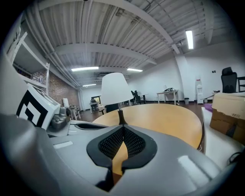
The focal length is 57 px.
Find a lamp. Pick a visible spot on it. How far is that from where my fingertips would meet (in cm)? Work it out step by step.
Where the fingertips would meet: pixel (119, 123), depth ≈ 10.7 cm
Lamp: pixel (115, 89), depth ≈ 29.7 cm
Forward = object depth - fingertip depth = 29.7 - 10.7 = 19.0 cm
Right of the fingertips ≈ -3.4 cm
Down from the fingertips ≈ -8.9 cm
Distance = sqrt(forward^2 + right^2 + down^2) = sqrt(19.0^2 + (-3.4)^2 + (-8.9)^2) = 21.3 cm
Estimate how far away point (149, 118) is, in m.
0.462
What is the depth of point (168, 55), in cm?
256.1
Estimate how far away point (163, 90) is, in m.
3.416
